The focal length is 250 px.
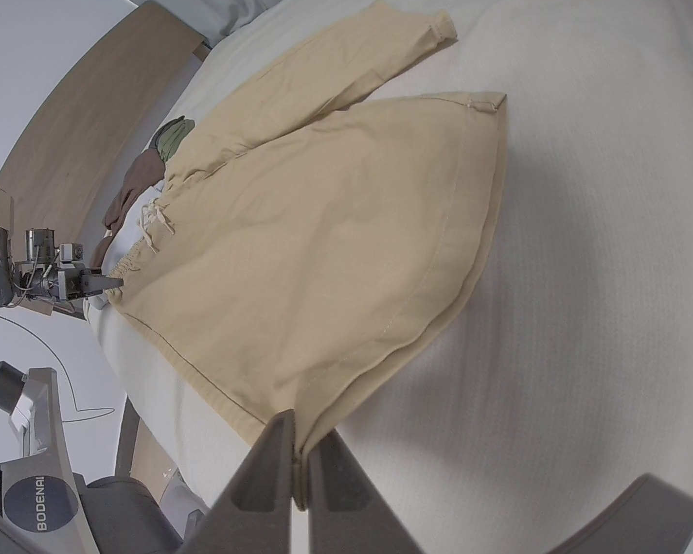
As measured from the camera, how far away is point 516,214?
12.0 cm

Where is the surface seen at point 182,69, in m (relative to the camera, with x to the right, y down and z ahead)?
(-0.744, -1.035, 0.844)

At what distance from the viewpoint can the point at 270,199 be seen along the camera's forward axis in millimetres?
205

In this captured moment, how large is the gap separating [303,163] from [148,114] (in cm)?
114.6

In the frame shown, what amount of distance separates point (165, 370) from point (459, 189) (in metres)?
0.308

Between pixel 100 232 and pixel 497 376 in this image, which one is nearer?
pixel 497 376

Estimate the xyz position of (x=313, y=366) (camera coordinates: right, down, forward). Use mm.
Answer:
(-16, 47, 127)

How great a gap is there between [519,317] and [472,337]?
0.024 metres

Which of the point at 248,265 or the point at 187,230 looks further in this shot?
the point at 187,230

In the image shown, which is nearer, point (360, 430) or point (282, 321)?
point (360, 430)

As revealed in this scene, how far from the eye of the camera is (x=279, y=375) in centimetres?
13.5

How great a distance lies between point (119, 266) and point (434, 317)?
45.6 cm

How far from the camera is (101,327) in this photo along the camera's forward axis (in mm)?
393

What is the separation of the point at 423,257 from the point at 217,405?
157 mm

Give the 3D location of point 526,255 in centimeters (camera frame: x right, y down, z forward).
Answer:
(8.9, -1.1, 11.3)

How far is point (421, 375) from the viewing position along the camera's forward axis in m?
0.120

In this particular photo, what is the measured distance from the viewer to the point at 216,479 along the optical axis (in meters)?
0.149

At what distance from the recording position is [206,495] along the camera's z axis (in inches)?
5.87

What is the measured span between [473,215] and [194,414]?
256mm

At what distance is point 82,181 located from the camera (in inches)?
22.71

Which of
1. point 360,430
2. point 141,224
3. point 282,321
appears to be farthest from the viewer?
point 141,224

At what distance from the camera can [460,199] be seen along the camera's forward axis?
125 millimetres

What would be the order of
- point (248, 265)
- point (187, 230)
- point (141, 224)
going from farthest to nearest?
point (141, 224) > point (187, 230) > point (248, 265)
